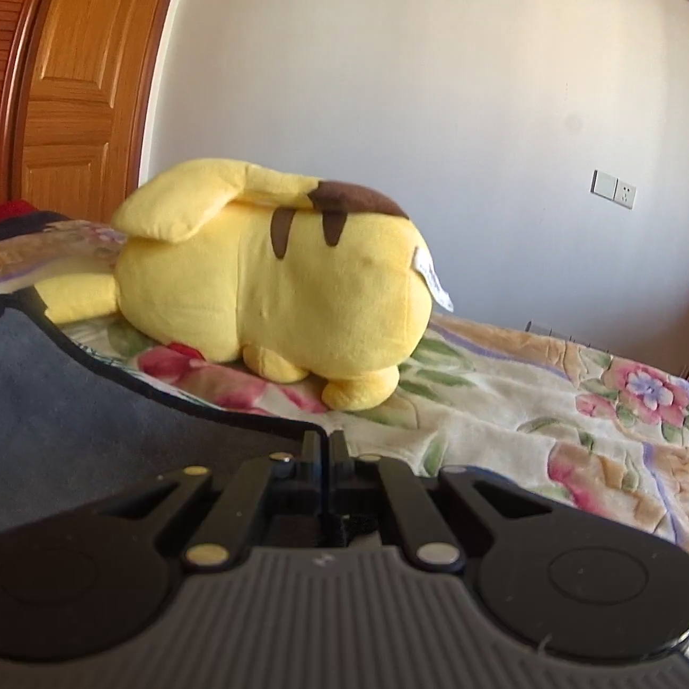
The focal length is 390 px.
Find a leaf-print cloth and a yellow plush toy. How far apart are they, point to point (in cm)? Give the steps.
Leaf-print cloth: at (609, 436), depth ~ 37.9 cm
Yellow plush toy: at (300, 276), depth ~ 35.7 cm
Gap in the image plane ~ 41.0 cm
Depth gap = 37.9 - 35.7 = 2.2 cm
Distance = sqrt(gap in the image plane**2 + depth gap**2) = sqrt(41.0**2 + 2.2**2) = 41.1 cm
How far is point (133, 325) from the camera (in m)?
0.402
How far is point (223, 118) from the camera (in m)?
1.294
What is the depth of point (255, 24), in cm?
109.7
